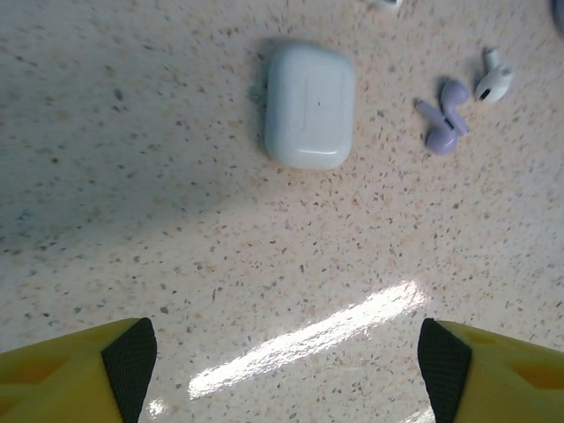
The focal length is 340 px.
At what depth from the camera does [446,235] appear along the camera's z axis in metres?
0.21

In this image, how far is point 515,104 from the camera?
21.7cm

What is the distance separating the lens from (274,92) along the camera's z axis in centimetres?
16.6

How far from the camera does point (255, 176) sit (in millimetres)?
177

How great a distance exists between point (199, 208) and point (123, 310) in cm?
6.1

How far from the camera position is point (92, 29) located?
155 mm

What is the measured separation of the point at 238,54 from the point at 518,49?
0.587ft

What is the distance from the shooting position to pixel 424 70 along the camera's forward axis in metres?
0.20

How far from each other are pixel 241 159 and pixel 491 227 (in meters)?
0.16

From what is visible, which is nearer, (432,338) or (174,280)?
(432,338)

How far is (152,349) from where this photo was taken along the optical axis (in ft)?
0.31

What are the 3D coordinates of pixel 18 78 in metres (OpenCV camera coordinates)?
(-0.116, -0.058, 0.149)

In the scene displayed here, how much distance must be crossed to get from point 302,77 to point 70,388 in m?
0.15

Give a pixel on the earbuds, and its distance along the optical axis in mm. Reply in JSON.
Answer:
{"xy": [443, 120], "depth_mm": 190}

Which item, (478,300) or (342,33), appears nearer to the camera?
(342,33)

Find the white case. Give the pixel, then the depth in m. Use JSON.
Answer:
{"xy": [310, 106], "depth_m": 0.165}

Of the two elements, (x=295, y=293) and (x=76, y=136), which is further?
(x=295, y=293)

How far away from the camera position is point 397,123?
0.644 ft

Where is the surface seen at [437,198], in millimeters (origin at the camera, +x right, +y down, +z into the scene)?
(94, -7, 206)
